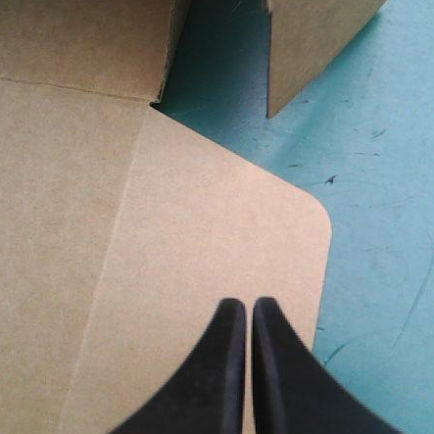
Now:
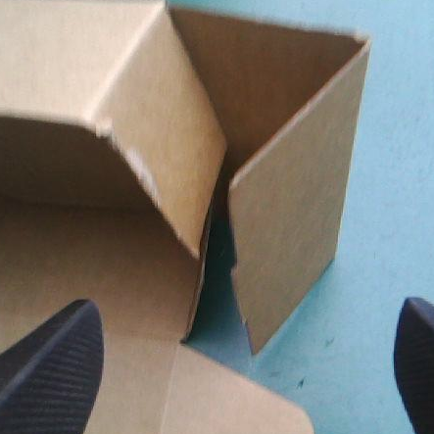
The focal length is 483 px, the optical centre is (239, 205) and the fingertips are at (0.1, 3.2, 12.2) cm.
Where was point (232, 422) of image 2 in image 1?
[220, 209]
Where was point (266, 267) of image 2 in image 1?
out of view
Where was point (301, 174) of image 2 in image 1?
out of view
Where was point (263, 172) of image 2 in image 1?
out of view
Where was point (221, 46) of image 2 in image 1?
out of view
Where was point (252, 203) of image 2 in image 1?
out of view
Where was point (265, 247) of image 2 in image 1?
out of view
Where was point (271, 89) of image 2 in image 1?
out of view
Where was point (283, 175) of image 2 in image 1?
out of view
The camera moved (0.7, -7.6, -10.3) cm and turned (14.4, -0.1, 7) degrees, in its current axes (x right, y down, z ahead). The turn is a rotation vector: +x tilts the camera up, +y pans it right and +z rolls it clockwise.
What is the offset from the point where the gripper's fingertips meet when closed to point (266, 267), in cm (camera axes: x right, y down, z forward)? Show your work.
Same point in image 1: out of view, so can't triangulate
Depth ~ 25.5 cm
Right of the camera = (x - centre x) * depth / focal length = (266 - 239) * 25.5 / 483 = 1.4 cm
Down from the camera = (y - centre y) * depth / focal length = (267 - 205) * 25.5 / 483 = 3.3 cm
Offset = (right, down, depth) - fingertips = (1.4, 3.3, 25.5) - (0.1, 3.2, 12.2) = (1.3, 0.1, 13.3) cm
Between the fingers? no
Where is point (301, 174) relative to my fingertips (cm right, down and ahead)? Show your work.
Same point in image 1: out of view, so can't triangulate
Depth ~ 23.1 cm
Right of the camera = (x - centre x) * depth / focal length = (301 - 239) * 23.1 / 483 = 3.0 cm
Down from the camera = (y - centre y) * depth / focal length = (174 - 205) * 23.1 / 483 = -1.5 cm
Offset = (right, down, depth) - fingertips = (3.0, -1.5, 23.1) - (0.1, 3.2, 12.2) = (2.9, -4.7, 10.9) cm
Between the fingers? no
